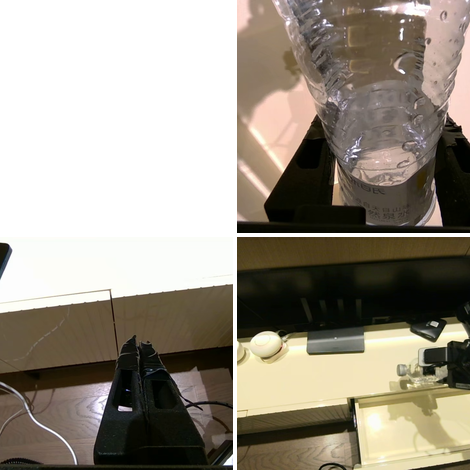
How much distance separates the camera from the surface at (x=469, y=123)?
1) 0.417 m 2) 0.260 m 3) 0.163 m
2
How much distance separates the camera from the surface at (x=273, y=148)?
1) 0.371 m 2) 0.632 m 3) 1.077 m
1
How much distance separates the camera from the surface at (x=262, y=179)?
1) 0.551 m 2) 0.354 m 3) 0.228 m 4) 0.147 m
2
